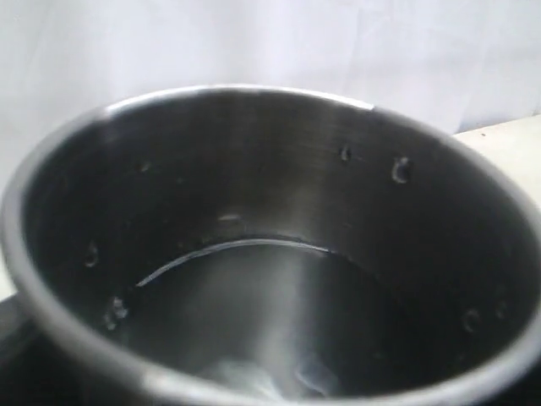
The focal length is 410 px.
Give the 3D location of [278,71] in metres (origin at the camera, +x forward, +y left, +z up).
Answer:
(0.440, -0.010, 0.119)

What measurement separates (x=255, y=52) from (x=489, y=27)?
37.3 centimetres

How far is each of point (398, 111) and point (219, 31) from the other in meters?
0.291

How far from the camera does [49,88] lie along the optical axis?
1.080 feet

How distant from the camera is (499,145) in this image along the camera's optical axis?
0.628 meters

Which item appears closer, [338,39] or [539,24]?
[338,39]

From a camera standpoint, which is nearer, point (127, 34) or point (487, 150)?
point (127, 34)

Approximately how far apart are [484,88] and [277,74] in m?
0.384

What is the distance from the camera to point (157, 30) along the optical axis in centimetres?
35.7

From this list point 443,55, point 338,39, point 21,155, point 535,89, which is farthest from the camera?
point 535,89

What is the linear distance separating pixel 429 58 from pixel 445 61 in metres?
0.034

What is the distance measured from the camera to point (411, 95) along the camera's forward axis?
22.34 inches

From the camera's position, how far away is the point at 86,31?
326 millimetres

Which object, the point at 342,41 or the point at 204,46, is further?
the point at 342,41

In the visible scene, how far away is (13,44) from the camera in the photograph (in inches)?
11.96

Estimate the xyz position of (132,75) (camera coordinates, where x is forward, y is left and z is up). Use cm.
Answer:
(36.1, 11.8, 9.3)

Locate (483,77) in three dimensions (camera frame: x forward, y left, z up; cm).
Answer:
(63.2, -32.2, 16.0)

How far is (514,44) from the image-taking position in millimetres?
633

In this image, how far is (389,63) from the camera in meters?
0.520

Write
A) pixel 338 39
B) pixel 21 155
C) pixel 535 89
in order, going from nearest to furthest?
pixel 21 155, pixel 338 39, pixel 535 89

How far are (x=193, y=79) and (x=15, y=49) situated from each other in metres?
0.143

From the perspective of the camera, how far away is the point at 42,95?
32.9 cm

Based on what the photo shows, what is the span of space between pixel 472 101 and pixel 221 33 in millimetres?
441
